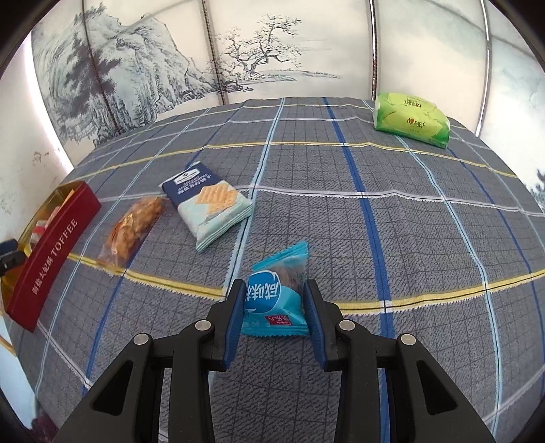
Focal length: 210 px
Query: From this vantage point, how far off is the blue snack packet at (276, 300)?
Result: 10.0 cm or so.
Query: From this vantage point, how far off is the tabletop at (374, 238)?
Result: 15.1 cm or so.
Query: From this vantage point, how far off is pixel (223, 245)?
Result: 16.4 cm or so.
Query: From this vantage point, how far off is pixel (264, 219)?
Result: 17.7 cm or so.
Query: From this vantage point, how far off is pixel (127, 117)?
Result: 60.8 cm or so.
